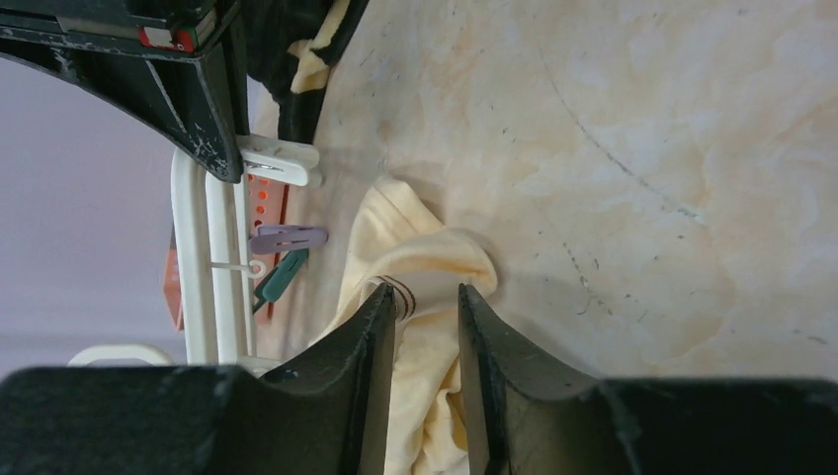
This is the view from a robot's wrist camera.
(1) Am I to the right of the teal clip at (281, 276), meaning I should slide left?
Solution: yes
(2) Advance the TCP 0.05 metres along its approach direction: would it remain short of the teal clip at (281, 276)?
Solution: yes
